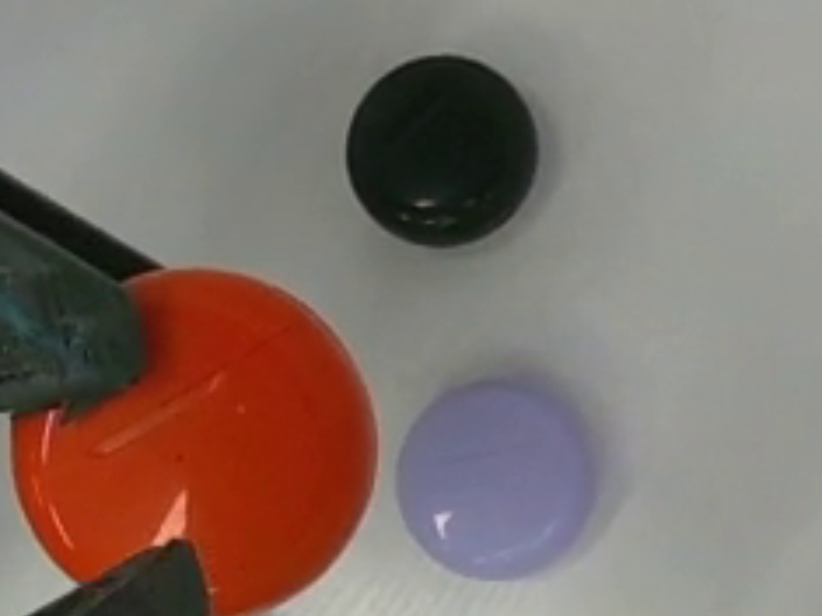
Q: From the camera's viewpoint, on which side of the red disc at x=239, y=449 is the purple disc at x=494, y=463 located: left or right?
A: right
Q: From the camera's view, would pushing the purple disc at x=494, y=463 on its right side make it slide toward the red disc at x=239, y=449?
A: yes
Q: Would the red disc at x=239, y=449 take up less of the picture if it were relocated to the purple disc at x=494, y=463's position?
A: yes
Q: If a depth map placed the purple disc at x=494, y=463 at the distance where the red disc at x=239, y=449 really is, would the mapped distance for the purple disc at x=494, y=463 be too high or too low?
A: too low
